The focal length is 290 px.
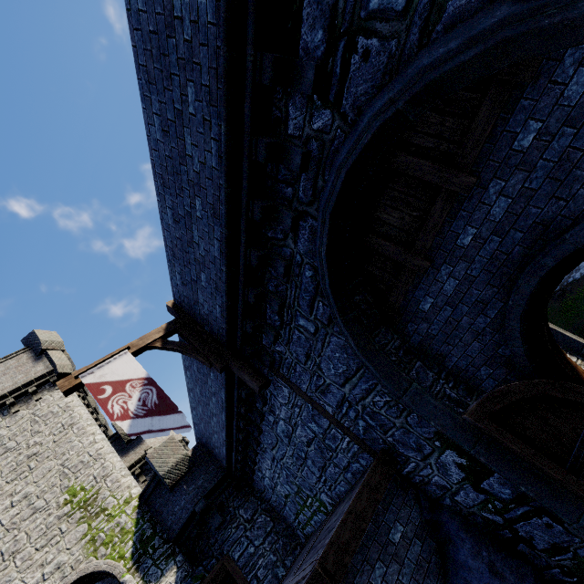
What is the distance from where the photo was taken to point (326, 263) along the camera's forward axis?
471 centimetres

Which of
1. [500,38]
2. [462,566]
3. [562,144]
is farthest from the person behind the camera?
[462,566]

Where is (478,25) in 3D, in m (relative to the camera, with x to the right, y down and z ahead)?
(1.61, -2.30, 2.52)

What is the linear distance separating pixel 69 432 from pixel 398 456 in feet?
56.5

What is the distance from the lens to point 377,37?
3182 mm

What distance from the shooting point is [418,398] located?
4.82m

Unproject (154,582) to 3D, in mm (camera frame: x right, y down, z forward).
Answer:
(-5515, 11672, 11727)

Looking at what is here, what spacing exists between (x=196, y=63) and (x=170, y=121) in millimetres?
1315

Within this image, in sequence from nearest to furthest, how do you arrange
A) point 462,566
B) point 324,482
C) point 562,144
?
point 562,144 → point 462,566 → point 324,482

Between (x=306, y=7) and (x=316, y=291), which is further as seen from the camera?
(x=316, y=291)

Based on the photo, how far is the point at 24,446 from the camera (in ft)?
47.9

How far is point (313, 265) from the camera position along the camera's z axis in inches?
207

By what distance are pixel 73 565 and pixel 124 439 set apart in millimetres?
7577

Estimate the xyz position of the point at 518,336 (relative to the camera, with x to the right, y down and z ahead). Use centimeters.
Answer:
(328, 64, 422)

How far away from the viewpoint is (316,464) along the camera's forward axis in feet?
28.0

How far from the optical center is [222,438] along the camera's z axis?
11969 millimetres

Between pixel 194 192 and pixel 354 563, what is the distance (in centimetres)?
739

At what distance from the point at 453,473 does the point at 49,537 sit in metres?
16.5

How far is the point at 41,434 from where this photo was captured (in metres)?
15.1

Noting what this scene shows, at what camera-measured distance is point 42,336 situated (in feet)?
60.8

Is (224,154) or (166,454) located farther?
(166,454)

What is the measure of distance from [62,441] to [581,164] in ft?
69.4

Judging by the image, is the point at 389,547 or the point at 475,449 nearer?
the point at 475,449
